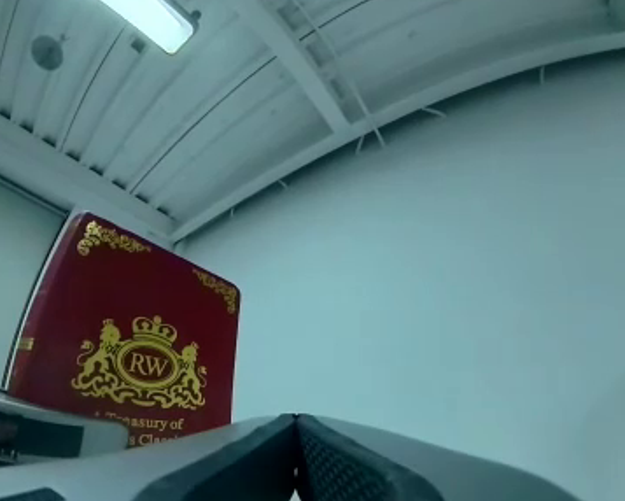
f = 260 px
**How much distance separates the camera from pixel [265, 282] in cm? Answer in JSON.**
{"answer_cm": 142.2}

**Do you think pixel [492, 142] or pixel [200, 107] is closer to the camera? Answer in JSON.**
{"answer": "pixel [492, 142]"}

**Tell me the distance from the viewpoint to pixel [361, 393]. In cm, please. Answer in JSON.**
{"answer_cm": 88.5}

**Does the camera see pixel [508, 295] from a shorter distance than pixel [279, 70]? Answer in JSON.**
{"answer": true}

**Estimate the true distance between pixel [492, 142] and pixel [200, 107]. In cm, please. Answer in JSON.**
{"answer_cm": 151.6}

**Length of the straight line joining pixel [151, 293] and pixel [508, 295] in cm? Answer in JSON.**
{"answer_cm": 97.7}

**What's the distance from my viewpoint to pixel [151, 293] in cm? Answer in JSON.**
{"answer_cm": 18.5}

